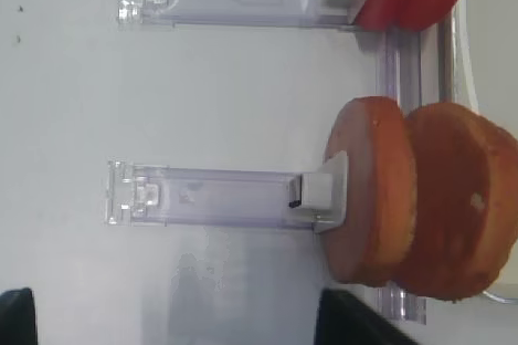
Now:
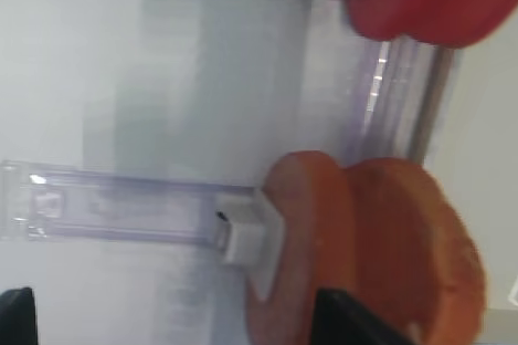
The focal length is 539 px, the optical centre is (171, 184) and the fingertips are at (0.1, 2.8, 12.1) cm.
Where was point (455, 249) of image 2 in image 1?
[489, 128]
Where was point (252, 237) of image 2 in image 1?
[322, 184]
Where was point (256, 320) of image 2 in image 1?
[334, 243]
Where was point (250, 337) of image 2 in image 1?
[327, 264]
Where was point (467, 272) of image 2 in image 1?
[504, 141]
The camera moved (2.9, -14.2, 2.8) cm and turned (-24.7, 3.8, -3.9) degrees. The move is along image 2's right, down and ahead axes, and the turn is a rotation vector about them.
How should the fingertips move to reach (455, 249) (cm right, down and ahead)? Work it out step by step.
Same point in image 1: (489, 128)
Lens distortion: small
Without the rotation = (489, 128) rotated by (24.7, -3.8, 3.9) degrees = (494, -102)
Parallax in y = -102 - 249 = -351 px
Pixels from centre = -102 - 184 = -286 px
Depth = (focal length · move down - pixels from centre · move ahead) / parallax = (539 · (-14.2) - (-286) · 2.8) / (-351) = (-7653.8 - (-800.8)) / (-351) = -6853 / (-351) = 19.5 cm
Right of the camera = (x - centre x) · depth / focal length = (455 - 171) · 19.5 / 539 = 10.3 cm
Down from the camera = (y - centre y) · depth / focal length = (249 - 184) · 19.5 / 539 = 2.4 cm
From the fingertips = (right, down, depth) - fingertips = (10.3, 2.4, 19.5) - (0.1, 2.8, 12.1) = (10.2, -0.4, 7.4) cm
Would the fingertips close on that exact spot? no
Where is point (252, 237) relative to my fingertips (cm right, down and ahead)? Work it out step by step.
Same point in image 1: (322, 184)
Lens distortion: small
Without the rotation = (322, 184) rotated by (24.7, -3.8, 3.9) degrees = (304, -51)
Parallax in y = -51 - 237 = -288 px
Pixels from centre = -51 - 184 = -235 px
Depth = (focal length · move down - pixels from centre · move ahead) / parallax = (539 · (-14.2) - (-235) · 2.8) / (-288) = (-7653.8 - (-658)) / (-288) = -6995.8 / (-288) = 24.3 cm
Right of the camera = (x - centre x) · depth / focal length = (252 - 171) · 24.3 / 539 = 3.7 cm
Down from the camera = (y - centre y) · depth / focal length = (237 - 184) · 24.3 / 539 = 2.4 cm
From the fingertips = (right, down, depth) - fingertips = (3.7, 2.4, 24.3) - (0.1, 2.8, 12.1) = (3.6, -0.4, 12.2) cm
Would the fingertips close on that exact spot? no
